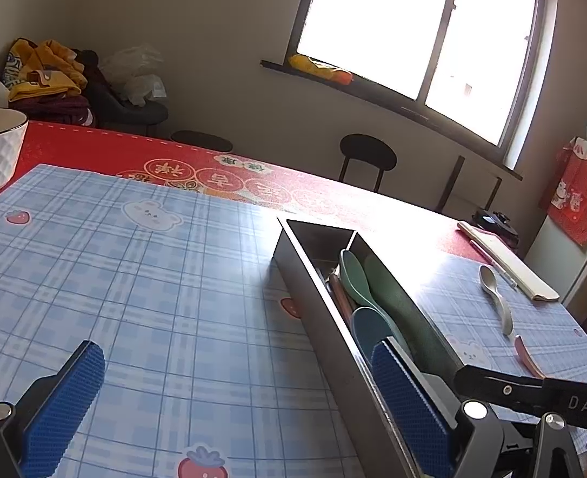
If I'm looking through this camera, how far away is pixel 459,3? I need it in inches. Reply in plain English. Seen from the camera, pixel 459,3 lies at a depth of 48.7 in.
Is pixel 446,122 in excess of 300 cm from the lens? No.
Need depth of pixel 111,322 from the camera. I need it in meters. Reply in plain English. In camera coordinates, pixel 111,322 has a depth of 0.186 m.
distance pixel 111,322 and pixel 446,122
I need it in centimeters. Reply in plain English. The 3D distance between pixel 111,322 and pixel 446,122 comes to 172.2 cm.
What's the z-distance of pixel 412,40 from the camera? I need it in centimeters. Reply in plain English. From where the picture was taken, pixel 412,40 is about 131.3 cm away.
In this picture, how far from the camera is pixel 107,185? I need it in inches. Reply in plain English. Pixel 107,185 has a depth from the camera of 13.3 in.
